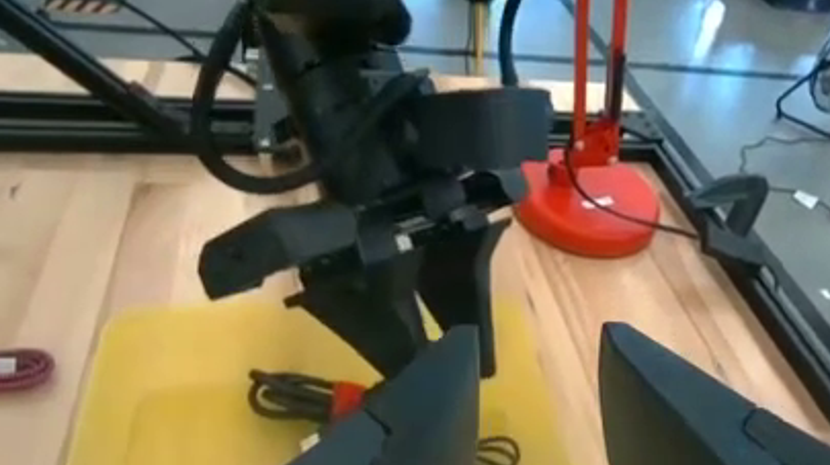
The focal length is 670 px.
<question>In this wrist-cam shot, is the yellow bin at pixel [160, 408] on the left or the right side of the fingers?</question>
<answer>Left</answer>
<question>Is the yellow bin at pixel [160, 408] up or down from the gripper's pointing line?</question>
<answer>Down</answer>
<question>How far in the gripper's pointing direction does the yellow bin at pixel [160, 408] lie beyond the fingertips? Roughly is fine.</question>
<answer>26 cm</answer>
